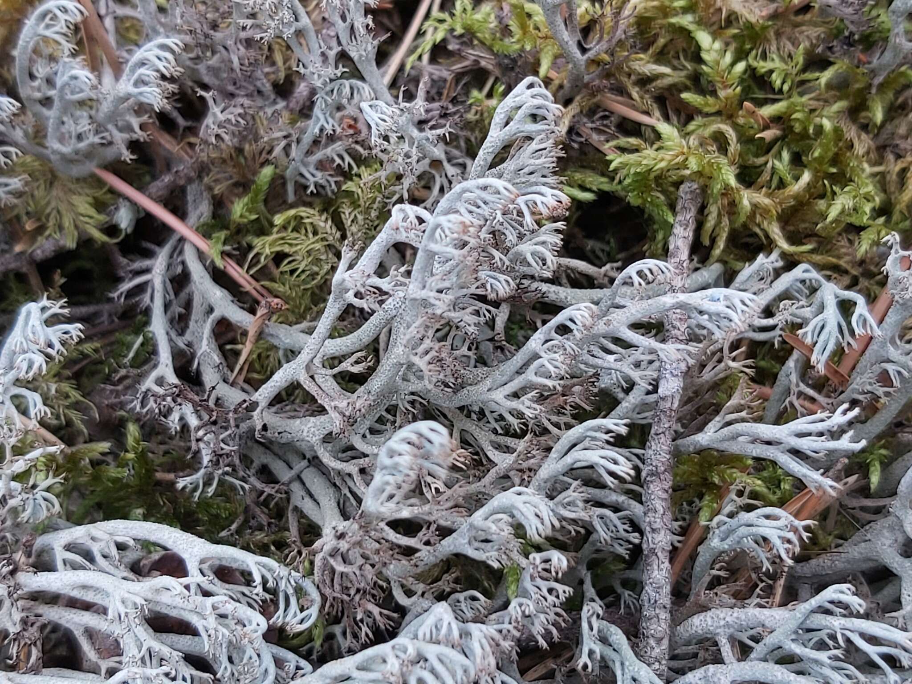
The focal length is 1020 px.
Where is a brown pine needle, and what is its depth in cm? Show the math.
Position in the image: (183, 231)
Endpoints: (96, 168), (269, 298)
Size in pixels = sqrt((269 - 96)**2 + (298 - 168)**2) = 216 px
Real size ~ 2.5 cm
Depth = focal length * real size / size in pixels = 1020 * 2.5 / 216 = 11.8 cm
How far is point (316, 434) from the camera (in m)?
0.106
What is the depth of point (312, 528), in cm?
11.1
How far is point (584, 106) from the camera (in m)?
0.119
